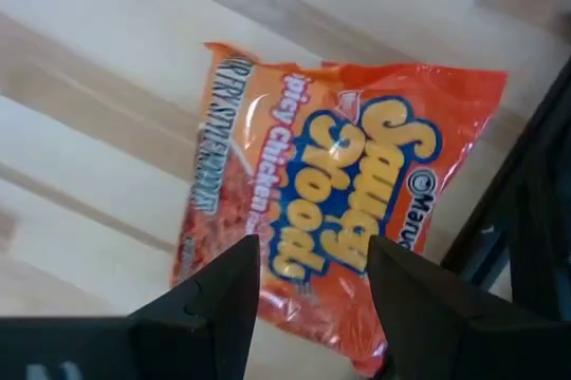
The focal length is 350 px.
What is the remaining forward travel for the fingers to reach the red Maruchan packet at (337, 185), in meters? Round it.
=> 0.04
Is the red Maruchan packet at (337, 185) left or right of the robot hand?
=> right
